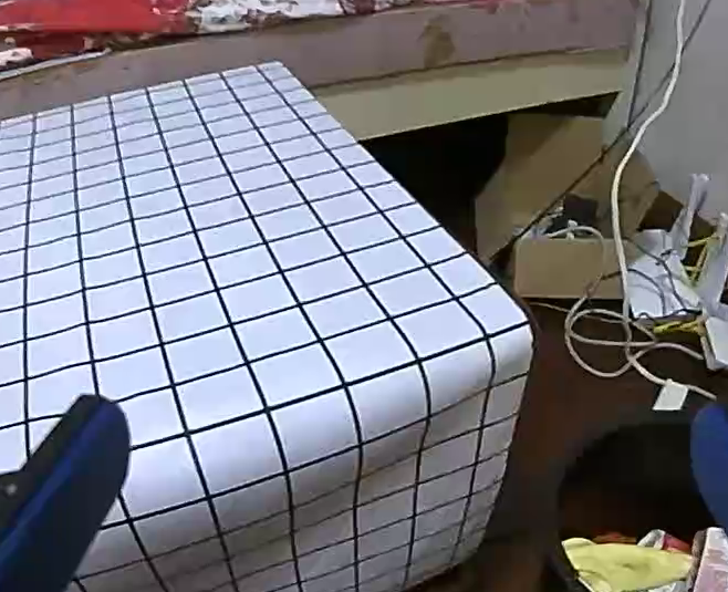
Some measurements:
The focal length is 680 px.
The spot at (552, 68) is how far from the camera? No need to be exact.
107 centimeters
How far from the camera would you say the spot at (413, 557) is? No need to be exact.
51 centimeters
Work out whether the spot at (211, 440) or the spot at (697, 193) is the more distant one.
the spot at (697, 193)
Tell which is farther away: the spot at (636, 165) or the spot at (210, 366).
the spot at (636, 165)
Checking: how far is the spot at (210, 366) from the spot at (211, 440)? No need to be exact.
5 centimeters
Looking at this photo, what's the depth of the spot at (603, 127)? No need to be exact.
120 centimeters
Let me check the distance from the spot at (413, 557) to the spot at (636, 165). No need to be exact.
82 centimeters
